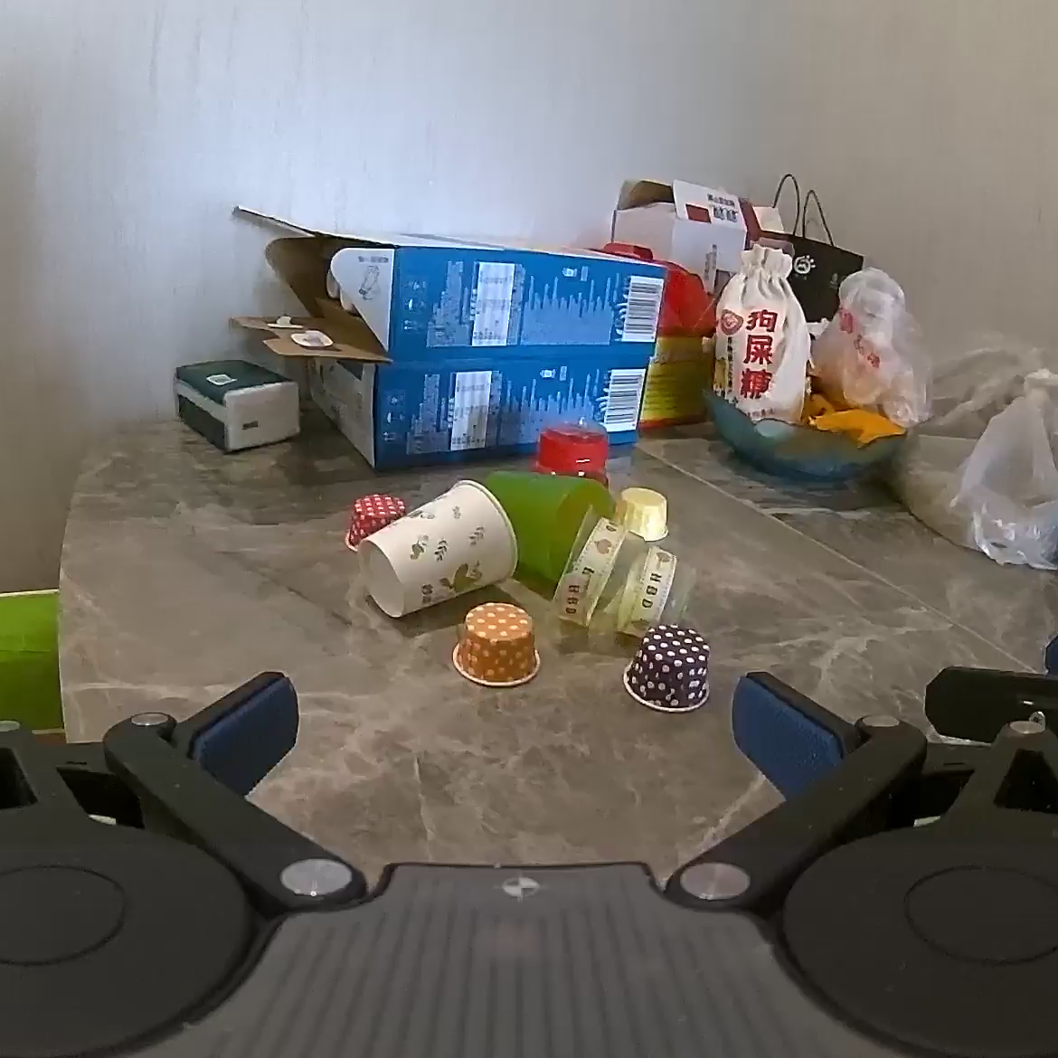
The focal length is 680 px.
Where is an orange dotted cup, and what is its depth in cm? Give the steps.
Pixel: (495, 644)
Opposite edges: (495, 602), (495, 687)
Span in pixels = 687 - 602 = 85 px
True span ~ 4.9 cm
Depth = focal length * true span / span in pixels = 680 * 4.9 / 85 = 39.2 cm
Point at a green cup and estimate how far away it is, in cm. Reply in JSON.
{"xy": [548, 521], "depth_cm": 43.9}
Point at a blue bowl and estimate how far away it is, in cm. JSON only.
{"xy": [802, 435], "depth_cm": 64.1}
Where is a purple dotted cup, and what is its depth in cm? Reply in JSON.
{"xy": [668, 666], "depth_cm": 35.6}
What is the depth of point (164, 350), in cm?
69.6
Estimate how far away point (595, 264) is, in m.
0.641
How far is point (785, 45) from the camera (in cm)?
95.9
